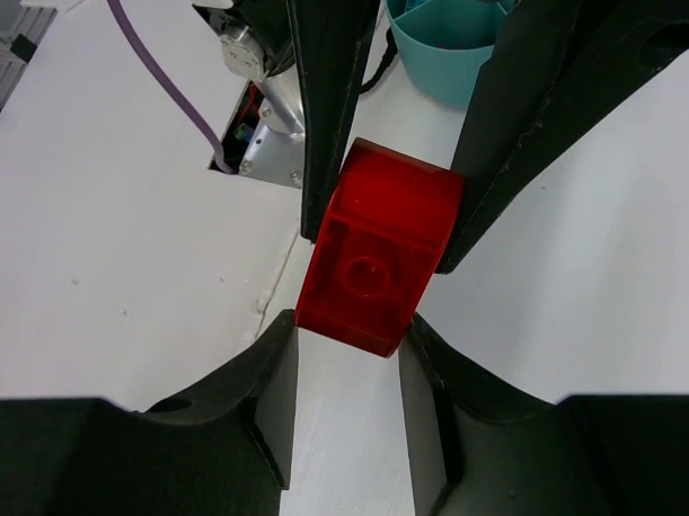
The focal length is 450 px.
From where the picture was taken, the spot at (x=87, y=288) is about 491 mm away.
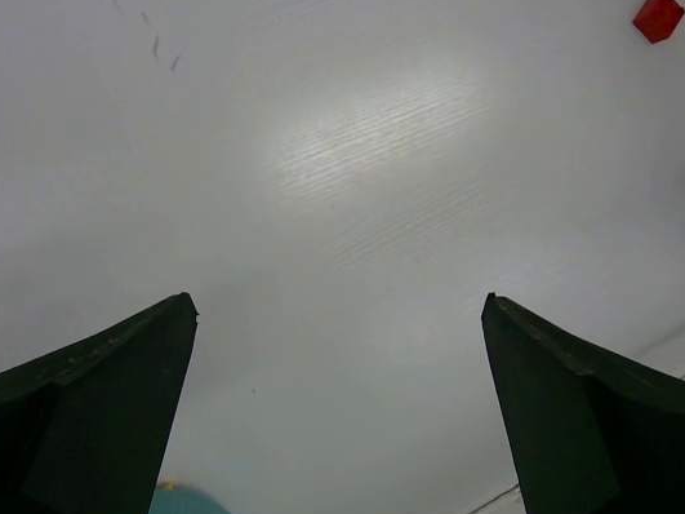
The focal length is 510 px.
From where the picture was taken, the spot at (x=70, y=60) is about 356 mm away.
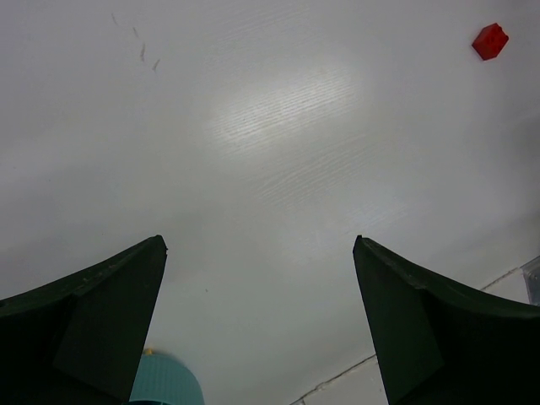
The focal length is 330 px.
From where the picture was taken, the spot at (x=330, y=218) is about 430 mm away.
